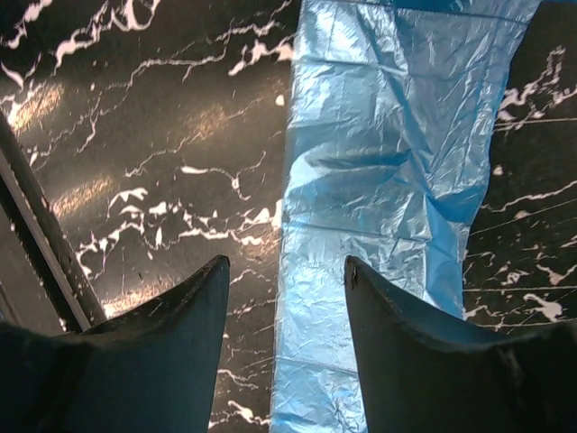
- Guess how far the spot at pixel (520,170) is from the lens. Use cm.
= 18.4
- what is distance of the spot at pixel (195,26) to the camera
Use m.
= 0.212
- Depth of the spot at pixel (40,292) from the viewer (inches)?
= 11.3
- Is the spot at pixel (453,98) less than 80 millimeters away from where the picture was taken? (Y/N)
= N
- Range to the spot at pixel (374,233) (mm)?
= 209
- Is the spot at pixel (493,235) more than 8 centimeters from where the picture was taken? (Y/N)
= Y
